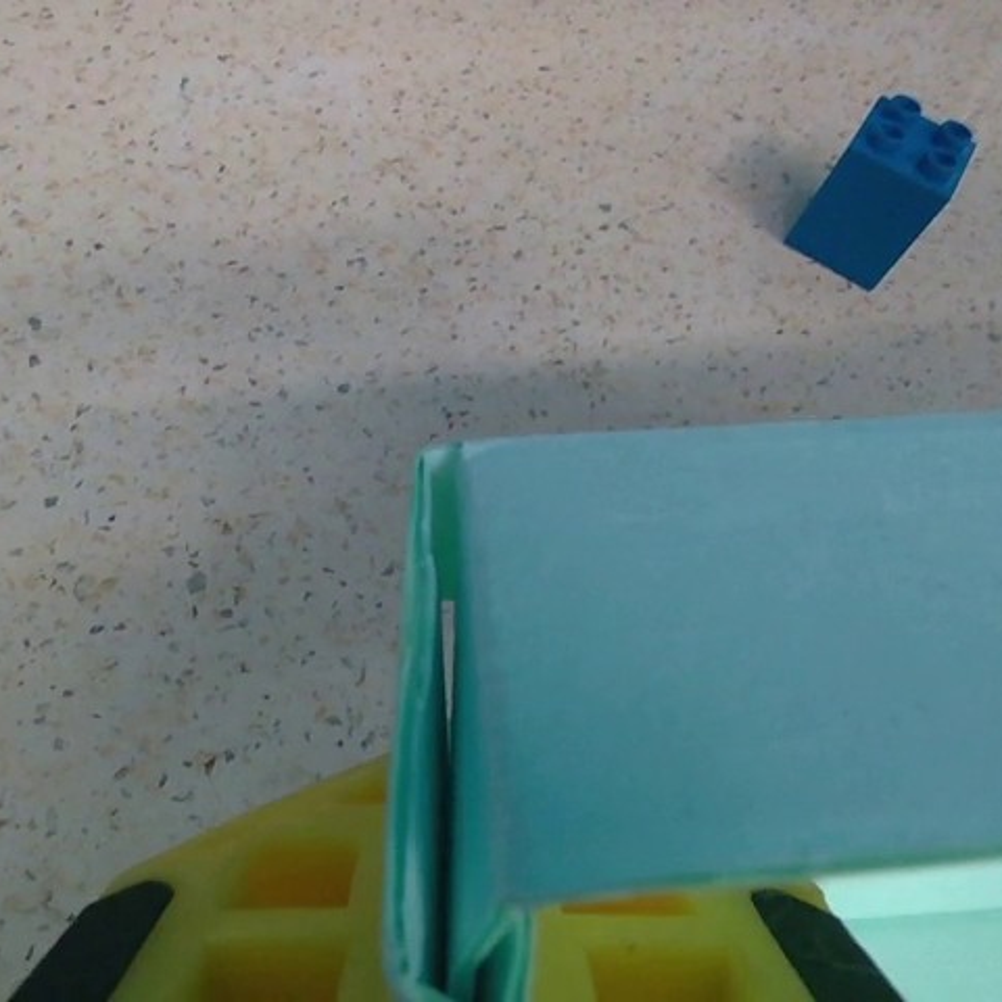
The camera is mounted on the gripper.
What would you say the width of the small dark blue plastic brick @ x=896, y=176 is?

3.1 centimetres

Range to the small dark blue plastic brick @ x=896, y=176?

22.7 centimetres

